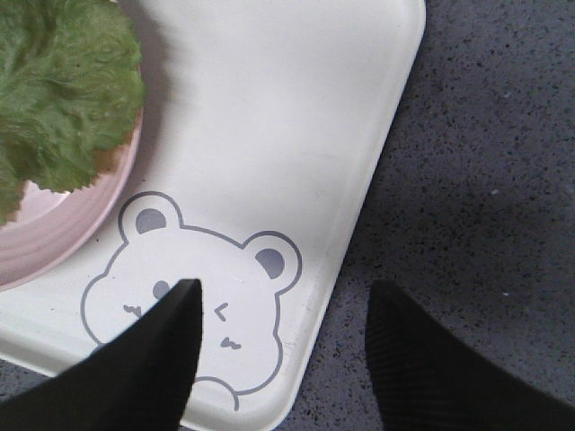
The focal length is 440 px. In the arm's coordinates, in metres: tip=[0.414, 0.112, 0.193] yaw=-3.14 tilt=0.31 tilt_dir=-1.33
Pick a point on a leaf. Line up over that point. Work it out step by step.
Leaf: pixel (54, 89)
Spot straight below the gripper: (300, 242)
Offset right in the picture ≈ -0.127 m
Offset up in the picture ≈ 0.078 m
Picture right, in the arm's axes = (cos(yaw), sin(yaw)) = (cos(-3.14), sin(-3.14)) = (-1.000, -0.002)
Picture up, in the arm's axes = (-sin(yaw), cos(yaw)) = (0.002, -1.000)
Move = offset right · picture right + offset up · picture up = -0.127 · (-1.000, -0.002) + 0.078 · (0.002, -1.000) = (0.127, -0.078) m
Goal = tip + move = (0.414, 0.112) + (0.127, -0.078) = (0.541, 0.034) m
Length of the move = √(0.127² + (-0.078)²) = 0.149 m
Lined up already (within 0.02 m)? 0.149 ≥ 0.02, so no
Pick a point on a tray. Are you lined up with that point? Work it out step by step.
Tray: pixel (270, 136)
Spot straight below the gripper: (300, 242)
Offset right in the picture ≈ -0.018 m
Offset up in the picture ≈ 0.058 m
Picture right, in the arm's axes = (cos(yaw), sin(yaw)) = (cos(-3.14), sin(-3.14)) = (-1.000, -0.002)
Picture up, in the arm's axes = (-sin(yaw), cos(yaw)) = (0.002, -1.000)
Move = offset right · picture right + offset up · picture up = -0.018 · (-1.000, -0.002) + 0.058 · (0.002, -1.000) = (0.018, -0.058) m
Goal = tip + move = (0.414, 0.112) + (0.018, -0.058) = (0.432, 0.054) m
Length of the move = √(0.018² + (-0.058)²) = 0.061 m
Lined up (within 0.02 m)? 0.061 ≥ 0.02, so no
